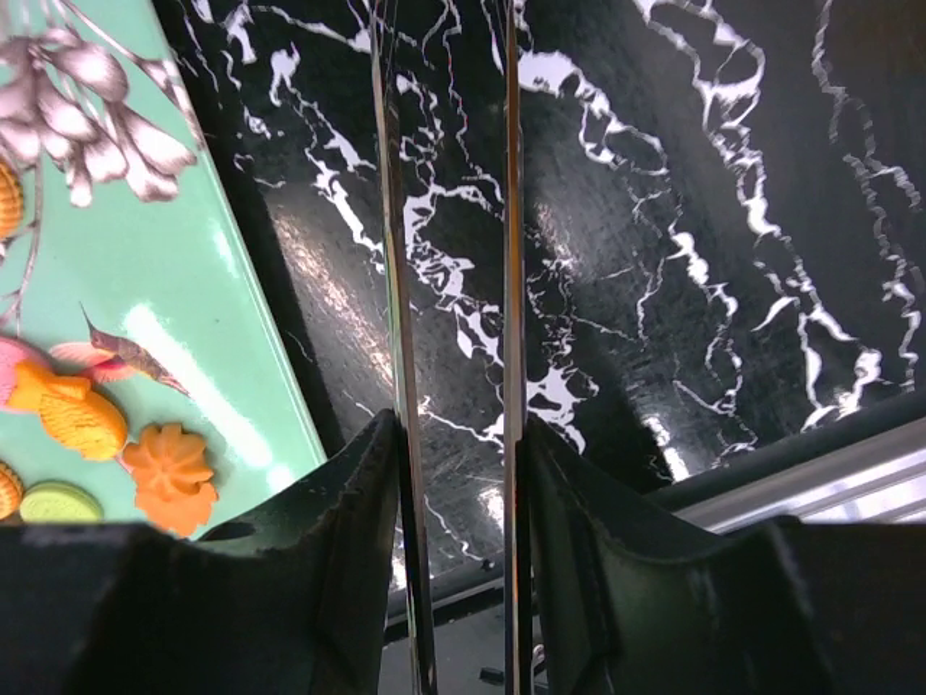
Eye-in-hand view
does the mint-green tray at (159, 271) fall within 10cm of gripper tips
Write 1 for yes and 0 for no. 0
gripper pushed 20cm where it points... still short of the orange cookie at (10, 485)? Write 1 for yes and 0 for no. 0
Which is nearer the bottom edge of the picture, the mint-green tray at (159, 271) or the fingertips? the fingertips
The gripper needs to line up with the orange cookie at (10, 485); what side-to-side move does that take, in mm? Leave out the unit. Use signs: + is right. -258
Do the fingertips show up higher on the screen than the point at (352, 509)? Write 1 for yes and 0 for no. 1
